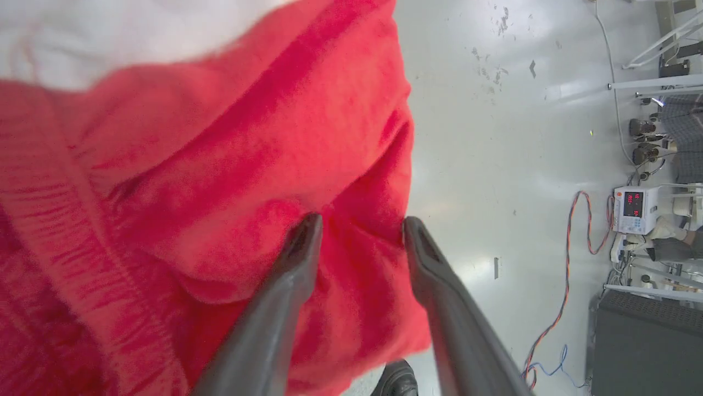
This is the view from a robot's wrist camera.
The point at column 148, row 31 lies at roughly ninety-three millimetres from the camera.
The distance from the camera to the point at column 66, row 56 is eighty-one millimetres.
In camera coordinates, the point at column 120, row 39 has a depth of eighty-nine millimetres.
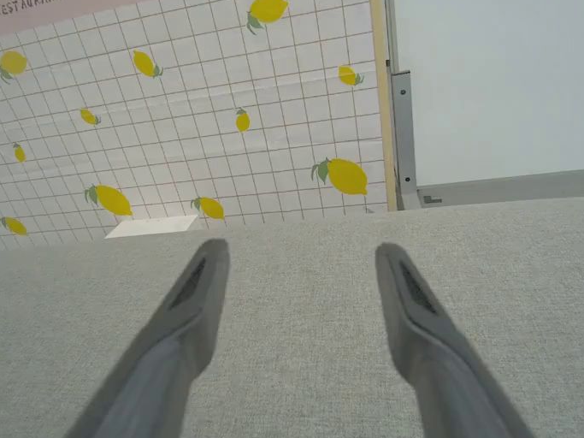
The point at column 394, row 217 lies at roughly three hundred ninety-one millimetres from the camera.
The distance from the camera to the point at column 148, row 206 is nine hundred twenty-four millimetres.
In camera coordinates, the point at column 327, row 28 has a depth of six hundred eighty-two millimetres.
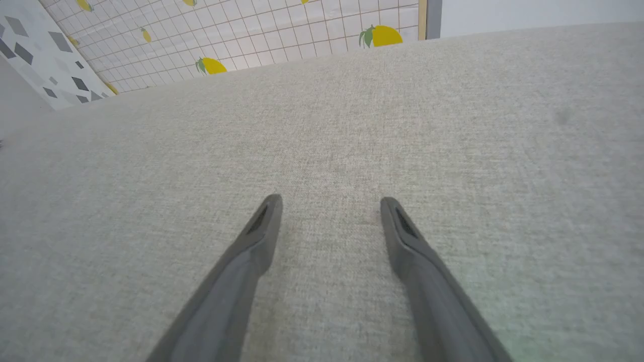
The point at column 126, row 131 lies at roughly two hundred sixteen millimetres from the camera.
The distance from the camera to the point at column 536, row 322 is sixty-nine millimetres.
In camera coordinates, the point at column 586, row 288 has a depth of seventy-one millimetres.
